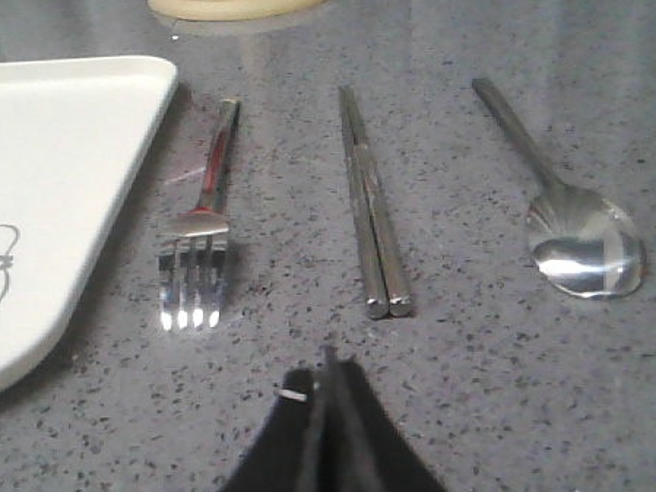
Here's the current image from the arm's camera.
**Question:** Need depth of point 22,358 from the camera. Report lengths in m.
**Answer:** 0.202 metres.

**Question:** What is the distance between the camera and the silver four-tined fork near 199,235? Report lengths in m.
**Answer:** 0.248 metres.

**Question:** Please tell me the depth of the oval-bowled metal spoon near 570,216 as seen from the camera. Report lengths in m.
**Answer:** 0.260 metres.

**Question:** Need the farther of point 608,443 and point 609,94 from the camera.
**Answer:** Point 609,94.

**Question:** Find the real distance, not the image one, between the oval-bowled metal spoon near 570,216 and the silver four-tined fork near 199,235. Report lengths in m.
**Answer:** 0.132 metres.

